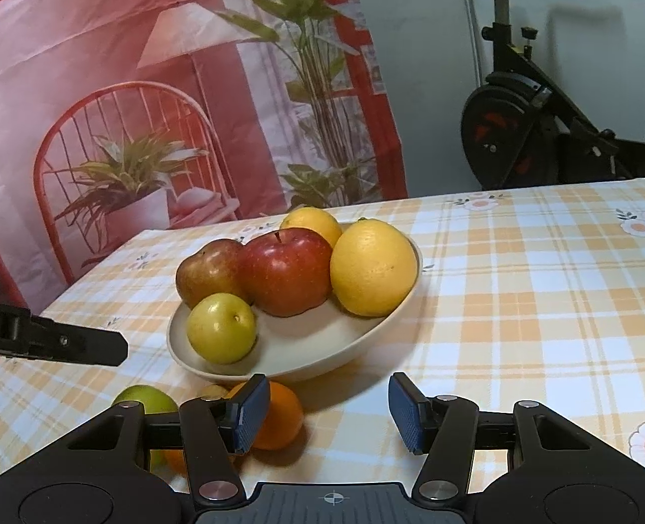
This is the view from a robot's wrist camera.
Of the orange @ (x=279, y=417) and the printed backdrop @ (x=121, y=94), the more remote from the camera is the printed backdrop.
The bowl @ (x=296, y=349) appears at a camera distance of 0.241 meters.
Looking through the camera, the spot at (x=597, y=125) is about 1.004 meters away.
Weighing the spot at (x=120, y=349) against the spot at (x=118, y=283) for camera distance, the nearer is the spot at (x=120, y=349).
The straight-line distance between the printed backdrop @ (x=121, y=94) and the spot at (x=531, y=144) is 1.170 meters.
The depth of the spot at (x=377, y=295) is 0.216 meters.
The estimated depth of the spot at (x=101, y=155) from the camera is 0.641 meters.
